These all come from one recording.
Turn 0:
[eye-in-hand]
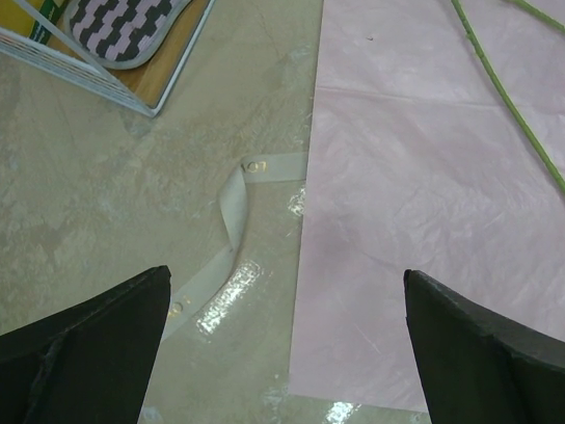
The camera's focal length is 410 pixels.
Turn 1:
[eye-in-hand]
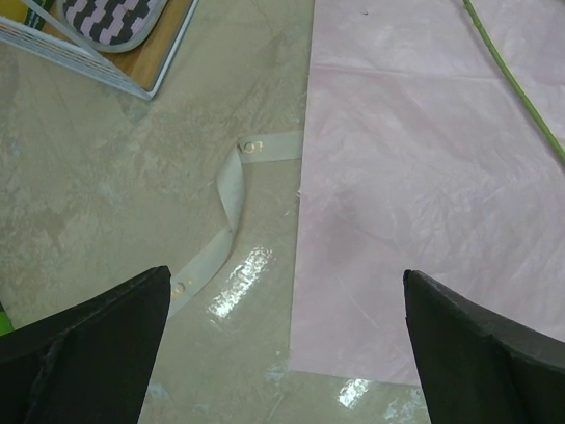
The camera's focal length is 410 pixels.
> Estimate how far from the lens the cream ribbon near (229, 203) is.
It's roughly 0.345 m from the lens.
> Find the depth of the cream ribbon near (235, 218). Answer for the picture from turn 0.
I'd estimate 0.343 m.
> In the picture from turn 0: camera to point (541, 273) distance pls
Looks like 0.329 m.
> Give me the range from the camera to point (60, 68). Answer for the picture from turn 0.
It's roughly 0.357 m from the lens.
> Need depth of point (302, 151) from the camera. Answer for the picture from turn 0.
Depth: 0.363 m.
